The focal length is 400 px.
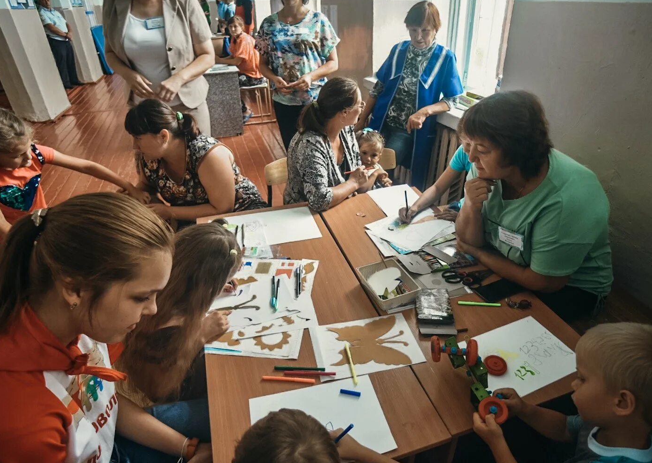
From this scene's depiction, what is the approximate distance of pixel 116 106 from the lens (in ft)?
22.3

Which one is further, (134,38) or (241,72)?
(241,72)

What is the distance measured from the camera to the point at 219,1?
7130 millimetres

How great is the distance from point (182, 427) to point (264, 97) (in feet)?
19.7

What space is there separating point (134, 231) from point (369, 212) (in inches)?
50.4

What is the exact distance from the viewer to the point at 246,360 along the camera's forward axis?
3.88ft

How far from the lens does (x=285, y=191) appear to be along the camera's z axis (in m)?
2.33

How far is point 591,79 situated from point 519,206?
867mm

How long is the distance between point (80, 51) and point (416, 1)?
7.63 metres

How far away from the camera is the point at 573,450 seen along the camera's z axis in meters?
1.22

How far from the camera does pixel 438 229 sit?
178cm

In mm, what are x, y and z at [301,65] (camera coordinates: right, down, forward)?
(-187, -1285, 3104)

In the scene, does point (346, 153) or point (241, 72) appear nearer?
point (346, 153)

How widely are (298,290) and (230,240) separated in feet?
0.97

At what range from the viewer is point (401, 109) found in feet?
10.0

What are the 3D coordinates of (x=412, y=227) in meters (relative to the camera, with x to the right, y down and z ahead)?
(0.39, -0.02, 1.81)

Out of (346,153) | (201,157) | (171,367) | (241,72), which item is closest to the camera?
(171,367)

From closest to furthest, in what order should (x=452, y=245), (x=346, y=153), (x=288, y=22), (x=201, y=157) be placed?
1. (x=452, y=245)
2. (x=201, y=157)
3. (x=346, y=153)
4. (x=288, y=22)

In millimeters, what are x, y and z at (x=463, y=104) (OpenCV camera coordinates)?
(1058, -976, 3072)

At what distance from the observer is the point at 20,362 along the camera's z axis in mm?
793

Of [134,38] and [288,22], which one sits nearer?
[134,38]

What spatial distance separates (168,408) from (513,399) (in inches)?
40.9

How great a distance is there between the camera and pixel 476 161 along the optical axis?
1519mm
